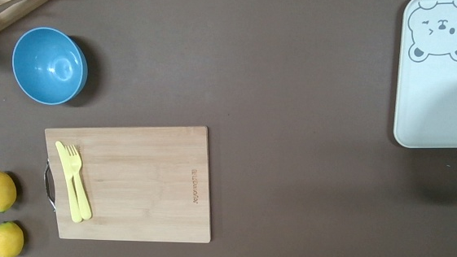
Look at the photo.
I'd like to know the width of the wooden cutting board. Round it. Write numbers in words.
Thirteen inches
